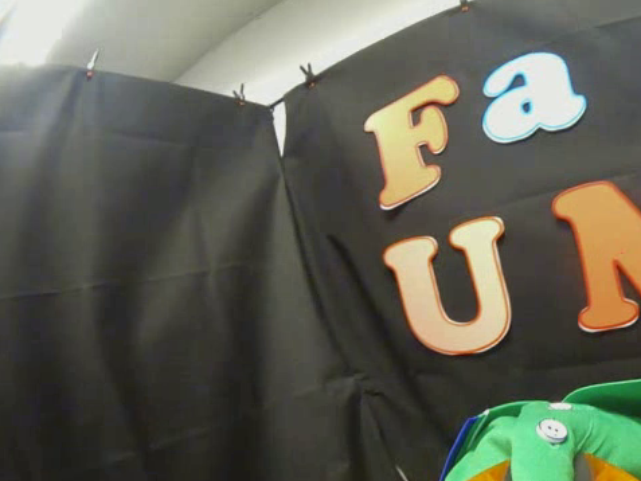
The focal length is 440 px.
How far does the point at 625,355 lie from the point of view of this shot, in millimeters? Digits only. 699
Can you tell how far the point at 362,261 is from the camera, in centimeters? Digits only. 128.8
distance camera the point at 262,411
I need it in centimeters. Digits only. 108.4
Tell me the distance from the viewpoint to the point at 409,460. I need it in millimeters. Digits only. 1158
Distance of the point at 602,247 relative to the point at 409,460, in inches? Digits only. 35.9
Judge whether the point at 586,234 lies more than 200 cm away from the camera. no
